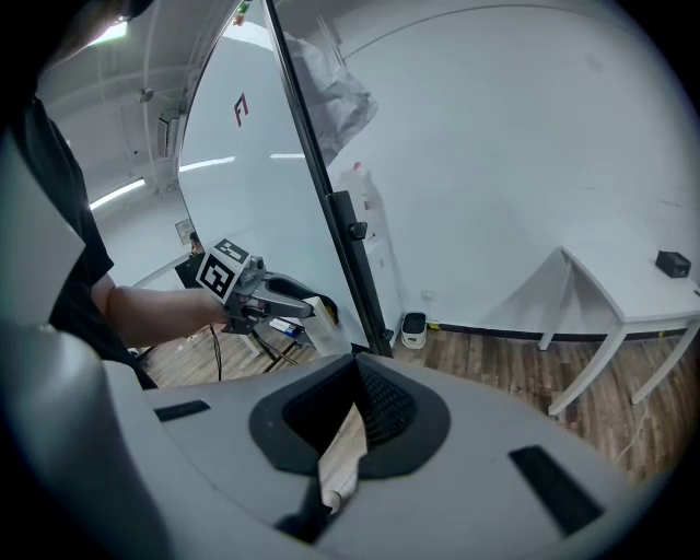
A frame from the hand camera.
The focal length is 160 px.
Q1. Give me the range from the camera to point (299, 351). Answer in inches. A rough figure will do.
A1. Roughly 60 inches from the viewpoint.

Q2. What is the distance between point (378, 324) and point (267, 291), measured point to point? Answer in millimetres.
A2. I'd say 204 millimetres.

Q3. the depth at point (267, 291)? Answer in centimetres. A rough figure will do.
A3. About 26 centimetres from the camera.

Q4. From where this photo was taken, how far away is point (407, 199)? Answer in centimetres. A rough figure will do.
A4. Roughly 94 centimetres.

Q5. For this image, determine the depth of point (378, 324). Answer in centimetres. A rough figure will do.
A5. Estimated at 30 centimetres.

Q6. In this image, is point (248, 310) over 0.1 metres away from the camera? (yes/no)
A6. Yes.

